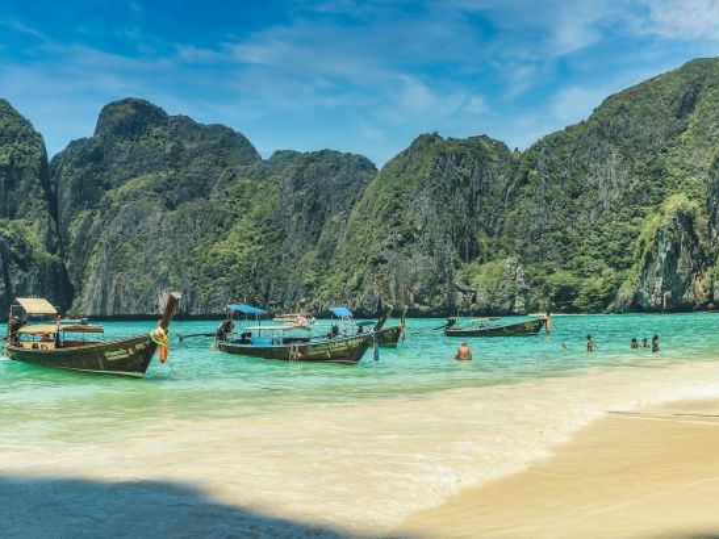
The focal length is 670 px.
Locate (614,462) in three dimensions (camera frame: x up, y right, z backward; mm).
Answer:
(-2736, 3618, -9561)

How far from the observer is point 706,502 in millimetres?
7203

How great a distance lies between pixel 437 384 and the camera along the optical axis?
73.6 ft

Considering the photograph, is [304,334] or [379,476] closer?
[379,476]

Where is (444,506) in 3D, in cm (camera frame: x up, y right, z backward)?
(-265, 95, -747)

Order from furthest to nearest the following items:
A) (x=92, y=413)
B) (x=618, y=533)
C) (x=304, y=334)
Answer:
1. (x=304, y=334)
2. (x=92, y=413)
3. (x=618, y=533)

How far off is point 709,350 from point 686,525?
1383 inches

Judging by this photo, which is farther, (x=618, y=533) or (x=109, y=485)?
(x=109, y=485)

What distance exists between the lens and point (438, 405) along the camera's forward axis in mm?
16416

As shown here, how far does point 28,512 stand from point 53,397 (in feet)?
45.9

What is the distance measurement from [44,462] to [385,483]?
546cm

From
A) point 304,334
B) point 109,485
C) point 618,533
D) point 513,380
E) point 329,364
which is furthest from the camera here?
point 304,334

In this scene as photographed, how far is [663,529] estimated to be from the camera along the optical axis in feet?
20.7

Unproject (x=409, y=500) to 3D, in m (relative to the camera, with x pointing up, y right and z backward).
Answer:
(-2.65, 0.57, -7.66)

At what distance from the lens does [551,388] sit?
20.2 m

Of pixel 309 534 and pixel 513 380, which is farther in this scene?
pixel 513 380

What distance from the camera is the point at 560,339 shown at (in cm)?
5537

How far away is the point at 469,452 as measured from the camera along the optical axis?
10377mm

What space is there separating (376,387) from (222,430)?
375 inches

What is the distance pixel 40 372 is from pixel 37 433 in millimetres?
17354

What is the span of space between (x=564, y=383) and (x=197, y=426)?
42.3 feet

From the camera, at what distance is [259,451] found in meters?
10.7

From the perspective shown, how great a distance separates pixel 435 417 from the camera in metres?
14.3
